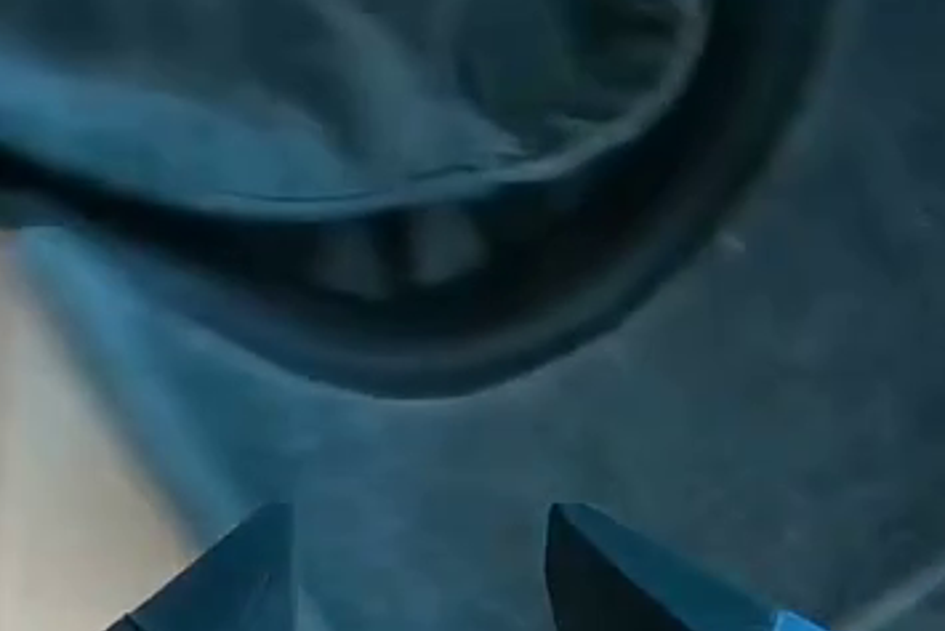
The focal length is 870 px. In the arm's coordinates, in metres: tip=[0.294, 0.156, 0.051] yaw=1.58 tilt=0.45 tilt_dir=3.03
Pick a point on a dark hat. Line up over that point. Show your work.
Dark hat: at (648, 222)
Spot straight below the gripper: (410, 537)
Offset right in the picture ≈ 0.046 m
Offset up in the picture ≈ 0.058 m
Picture right, in the arm's axes = (cos(yaw), sin(yaw)) = (cos(1.58), sin(1.58)) = (-0.009, 1.000)
Picture up, in the arm's axes = (-sin(yaw), cos(yaw)) = (-1.000, -0.009)
Move = offset right × picture right + offset up × picture up = 0.046 × (-0.009, 1.000) + 0.058 × (-1.000, -0.009) = (-0.058, 0.045) m
New position = tip + move = (0.294, 0.156) + (-0.058, 0.045) = (0.236, 0.201) m
Length of the move = √((-0.058)² + 0.045²) = 0.073 m
Lined up to begin with (within 0.02 m)? 0.073 ≥ 0.02, so no
